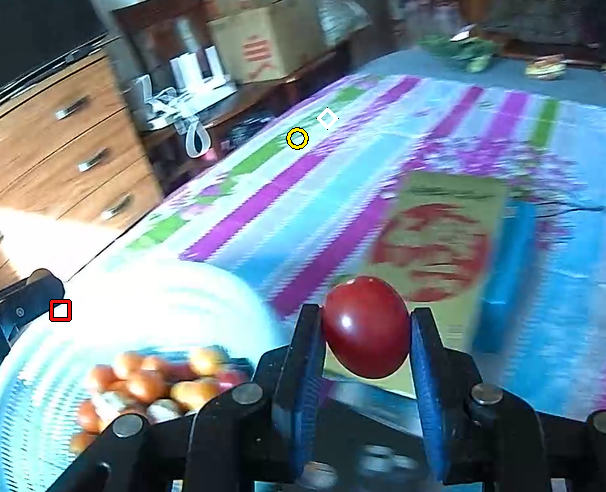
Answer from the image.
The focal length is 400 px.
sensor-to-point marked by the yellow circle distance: 85.9 cm.
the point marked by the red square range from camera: 42.0 cm.
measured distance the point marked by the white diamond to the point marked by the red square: 71.5 cm.
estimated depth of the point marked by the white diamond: 91.4 cm.
